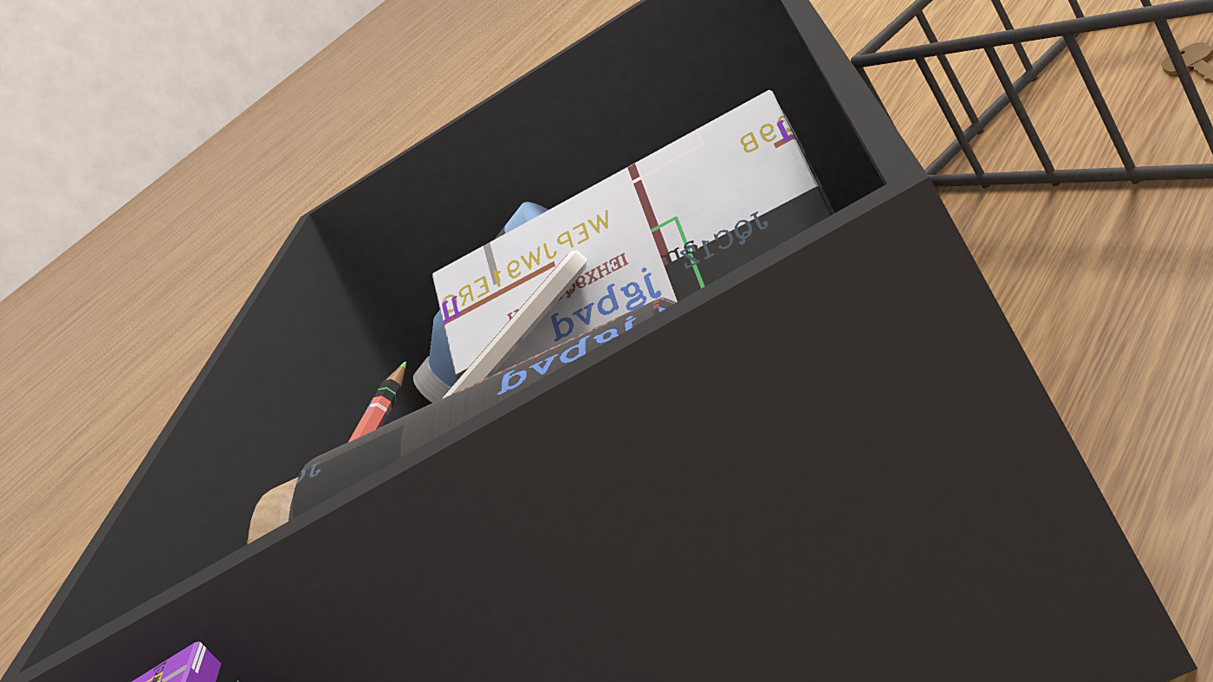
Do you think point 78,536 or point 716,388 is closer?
point 716,388

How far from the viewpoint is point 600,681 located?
355 millimetres

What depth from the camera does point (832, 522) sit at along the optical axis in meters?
0.331

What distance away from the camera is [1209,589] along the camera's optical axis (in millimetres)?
371

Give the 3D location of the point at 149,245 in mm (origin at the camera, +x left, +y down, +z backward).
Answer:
(903, -189, -2485)

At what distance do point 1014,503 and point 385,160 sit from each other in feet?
4.924

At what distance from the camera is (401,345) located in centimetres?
73.3

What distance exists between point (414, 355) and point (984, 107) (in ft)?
1.202

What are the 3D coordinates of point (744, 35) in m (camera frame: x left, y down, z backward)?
(-0.073, -0.161, -0.664)

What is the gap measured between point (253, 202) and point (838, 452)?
6.408 feet

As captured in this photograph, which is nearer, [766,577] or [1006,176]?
[766,577]

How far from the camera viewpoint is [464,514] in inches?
13.02

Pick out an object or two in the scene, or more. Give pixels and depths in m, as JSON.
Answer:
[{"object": "key", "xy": [1193, 61], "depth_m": 0.633}]

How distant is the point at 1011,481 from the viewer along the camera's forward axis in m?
0.325

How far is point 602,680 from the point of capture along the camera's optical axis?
355 millimetres

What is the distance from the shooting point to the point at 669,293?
1.599 feet

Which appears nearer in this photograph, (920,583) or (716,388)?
(716,388)

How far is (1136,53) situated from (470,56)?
152.2 cm
